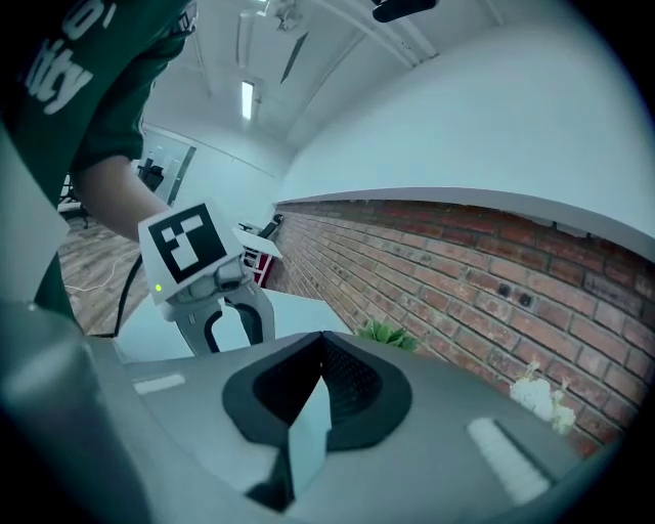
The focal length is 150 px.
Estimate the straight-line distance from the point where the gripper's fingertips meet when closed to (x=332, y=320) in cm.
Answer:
74.1

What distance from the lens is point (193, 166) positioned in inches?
119.26

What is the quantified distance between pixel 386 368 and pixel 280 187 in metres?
4.273

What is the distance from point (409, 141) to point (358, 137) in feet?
2.183

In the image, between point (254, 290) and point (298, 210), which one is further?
point (298, 210)

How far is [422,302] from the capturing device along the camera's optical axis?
50.8 cm

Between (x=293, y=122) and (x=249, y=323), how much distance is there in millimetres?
4190

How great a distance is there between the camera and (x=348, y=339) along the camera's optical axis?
9.7 cm

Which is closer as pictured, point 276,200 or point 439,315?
point 439,315

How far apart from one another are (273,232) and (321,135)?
2020 millimetres

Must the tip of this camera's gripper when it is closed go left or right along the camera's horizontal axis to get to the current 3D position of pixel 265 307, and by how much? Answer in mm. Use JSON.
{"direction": "left", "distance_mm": 66}

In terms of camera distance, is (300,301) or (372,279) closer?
(372,279)

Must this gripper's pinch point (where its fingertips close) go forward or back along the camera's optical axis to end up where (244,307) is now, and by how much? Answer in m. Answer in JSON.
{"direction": "forward", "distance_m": 0.054}

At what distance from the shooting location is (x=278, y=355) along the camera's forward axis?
75 millimetres

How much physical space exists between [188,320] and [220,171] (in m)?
4.788

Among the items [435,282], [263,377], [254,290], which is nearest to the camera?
[263,377]

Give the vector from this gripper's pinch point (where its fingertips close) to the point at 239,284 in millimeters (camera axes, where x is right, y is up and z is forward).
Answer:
(-81, 26, 38)

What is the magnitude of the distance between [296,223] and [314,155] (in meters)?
1.084

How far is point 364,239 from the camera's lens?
0.881m

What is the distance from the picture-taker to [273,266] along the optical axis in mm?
2337

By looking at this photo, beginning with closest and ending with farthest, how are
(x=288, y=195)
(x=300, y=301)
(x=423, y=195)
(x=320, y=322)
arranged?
(x=423, y=195) < (x=320, y=322) < (x=300, y=301) < (x=288, y=195)

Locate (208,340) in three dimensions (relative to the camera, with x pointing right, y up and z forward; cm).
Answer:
(-12.2, -8.5, 12.6)

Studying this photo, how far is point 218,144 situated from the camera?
10.318 ft

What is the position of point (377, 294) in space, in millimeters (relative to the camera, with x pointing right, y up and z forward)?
(231, -169, 688)

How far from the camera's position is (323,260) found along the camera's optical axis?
3.920 feet

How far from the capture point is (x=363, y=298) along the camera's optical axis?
2.452ft

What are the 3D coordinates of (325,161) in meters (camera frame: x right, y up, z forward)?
(-0.011, 1.051, 1.535)
